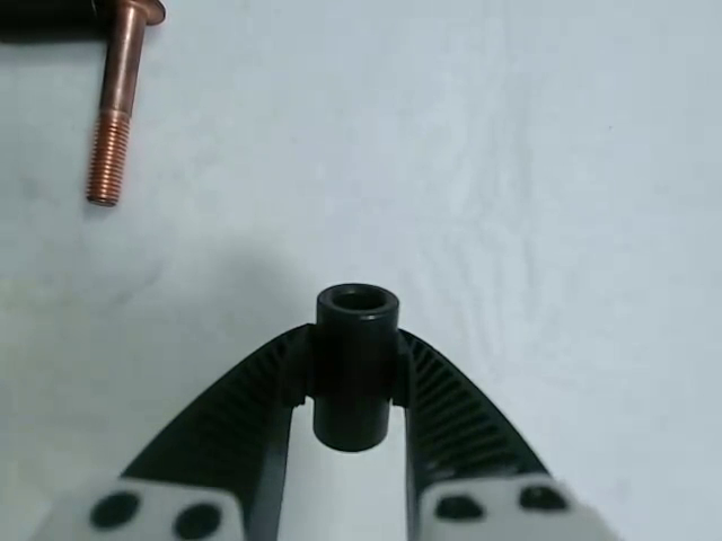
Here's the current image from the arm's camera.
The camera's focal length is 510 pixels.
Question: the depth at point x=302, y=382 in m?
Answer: 0.123 m

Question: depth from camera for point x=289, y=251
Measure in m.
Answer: 0.167 m

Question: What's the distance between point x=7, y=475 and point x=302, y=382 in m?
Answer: 0.101 m

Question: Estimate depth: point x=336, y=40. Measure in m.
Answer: 0.181 m

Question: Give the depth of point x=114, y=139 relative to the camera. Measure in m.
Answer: 0.161 m

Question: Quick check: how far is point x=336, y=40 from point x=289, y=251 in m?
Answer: 0.078 m

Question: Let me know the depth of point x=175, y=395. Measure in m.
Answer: 0.157 m

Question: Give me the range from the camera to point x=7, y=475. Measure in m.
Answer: 0.150 m

